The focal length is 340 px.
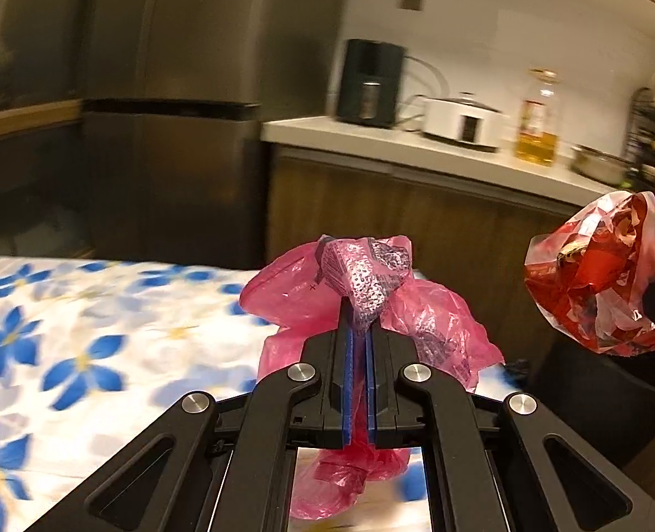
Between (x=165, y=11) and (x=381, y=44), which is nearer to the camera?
(x=165, y=11)

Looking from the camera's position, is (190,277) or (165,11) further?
(165,11)

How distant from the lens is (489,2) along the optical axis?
90.6 centimetres

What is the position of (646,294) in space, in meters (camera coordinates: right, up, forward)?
(0.137, -0.019, 0.098)

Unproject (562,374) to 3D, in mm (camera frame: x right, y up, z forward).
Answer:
(251, -129, 292)

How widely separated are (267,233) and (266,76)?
444 millimetres

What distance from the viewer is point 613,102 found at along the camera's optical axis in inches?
35.70

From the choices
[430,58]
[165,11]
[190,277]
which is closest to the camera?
[190,277]

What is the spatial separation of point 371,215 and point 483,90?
75.2 cm

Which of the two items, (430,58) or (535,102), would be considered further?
(430,58)

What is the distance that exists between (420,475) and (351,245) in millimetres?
206

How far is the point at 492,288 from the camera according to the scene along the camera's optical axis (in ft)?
2.81

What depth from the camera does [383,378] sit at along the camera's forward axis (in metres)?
0.08

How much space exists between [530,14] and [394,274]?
144.9 centimetres

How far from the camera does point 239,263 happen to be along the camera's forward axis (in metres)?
0.91

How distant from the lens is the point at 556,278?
114 millimetres

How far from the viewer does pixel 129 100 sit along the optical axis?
77.4cm

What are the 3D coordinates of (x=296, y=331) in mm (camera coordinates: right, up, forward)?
(-11, -24, 123)

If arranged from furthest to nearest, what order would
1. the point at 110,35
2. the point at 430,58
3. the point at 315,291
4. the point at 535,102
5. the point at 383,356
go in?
the point at 430,58, the point at 535,102, the point at 110,35, the point at 315,291, the point at 383,356

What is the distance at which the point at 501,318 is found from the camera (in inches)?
35.01

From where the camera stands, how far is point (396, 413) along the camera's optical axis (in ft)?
0.24

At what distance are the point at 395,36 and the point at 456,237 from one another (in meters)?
0.86

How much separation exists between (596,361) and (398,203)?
64.7cm
